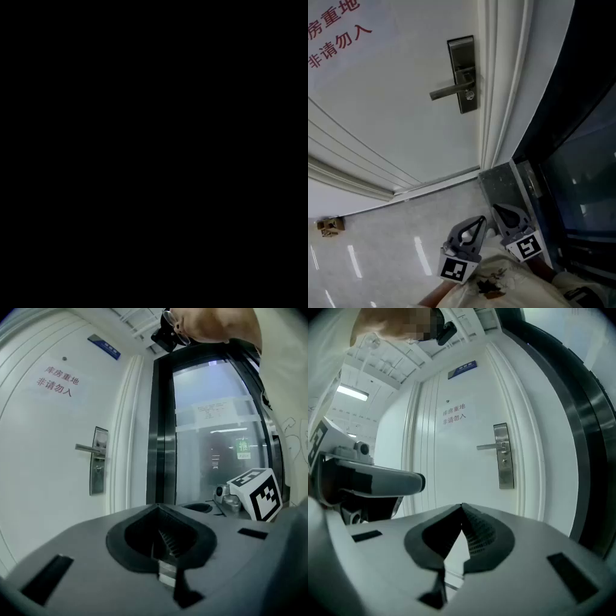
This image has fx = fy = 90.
Does the gap between the lens and the surface at (141, 454) exceed 80 centimetres? Answer yes or no. no
Does the gap between the lens and the lock plate at (100, 462) exceed 18 centimetres? Answer yes or no. yes
Does the gap between the lens and the surface at (82, 506) exceed 60 centimetres? Answer yes or no. no
Does the gap between the lens and the surface at (94, 462) exceed 22 centimetres? Answer yes or no. yes
Does the gap between the lens and the surface at (159, 507) exceed 7.2 centimetres? Answer yes or no. yes
Does the gap between the lens and the surface at (133, 476) exceed 40 centimetres? Answer yes or no. yes
distance the surface at (133, 476) and the surface at (82, 506) about 32.1 centimetres
Which object has the greater depth, the surface at (226, 418) or the surface at (79, 455)? the surface at (226, 418)
